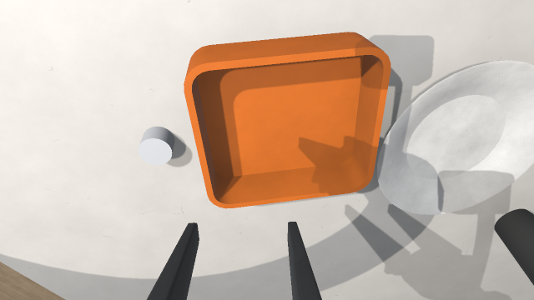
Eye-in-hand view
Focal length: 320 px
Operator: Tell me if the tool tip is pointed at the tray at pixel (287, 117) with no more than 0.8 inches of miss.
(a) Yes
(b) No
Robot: (b) No
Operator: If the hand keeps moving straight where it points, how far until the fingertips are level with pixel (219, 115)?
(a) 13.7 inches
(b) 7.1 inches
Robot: (b) 7.1 inches
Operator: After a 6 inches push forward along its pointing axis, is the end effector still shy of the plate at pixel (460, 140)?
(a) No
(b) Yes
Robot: (b) Yes
